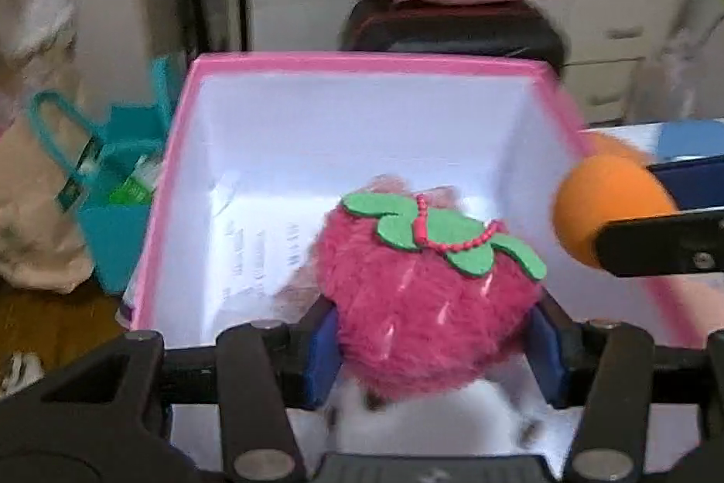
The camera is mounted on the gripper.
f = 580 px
[request] If the image were mirrored left-to-right, which side would the plush strawberry at (x=433, y=291) be on relative to the orange plush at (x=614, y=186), left or right?
[reply] Right
[request] To push the orange plush off the nearer of the photo's left and right edges, which side of it do I poke, right or left?
[reply] Left
